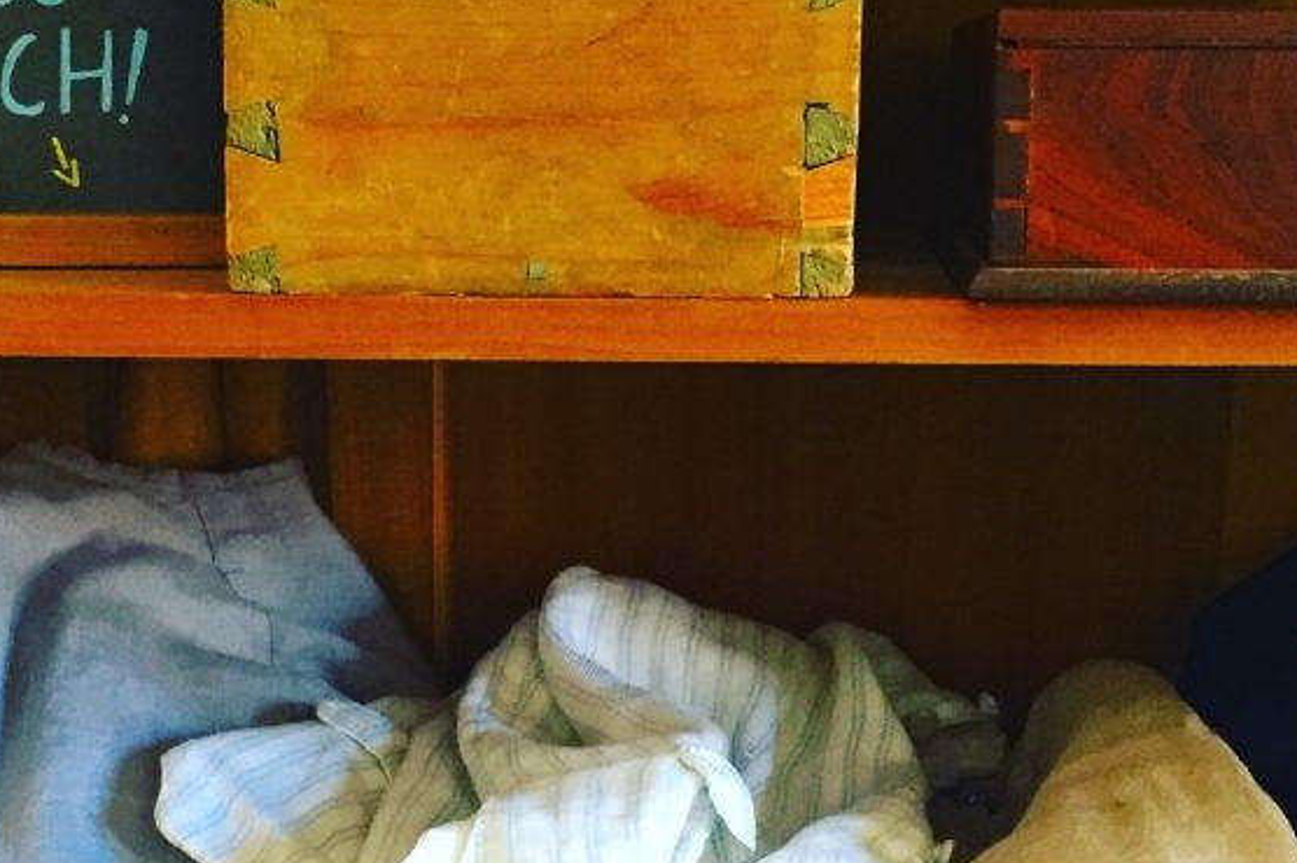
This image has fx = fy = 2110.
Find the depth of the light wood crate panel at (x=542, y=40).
Somewhere near 0.760 m.
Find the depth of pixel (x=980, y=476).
Somewhere near 1.048 m.
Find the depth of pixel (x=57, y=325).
Somewhere near 0.775 m.
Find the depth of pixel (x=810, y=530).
Somewhere near 1.055 m.
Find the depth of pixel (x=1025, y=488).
Somewhere near 1.047 m.
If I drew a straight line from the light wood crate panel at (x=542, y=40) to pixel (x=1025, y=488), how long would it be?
Somewhere around 0.415 m.
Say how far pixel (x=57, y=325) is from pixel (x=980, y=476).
I get 0.481 m.
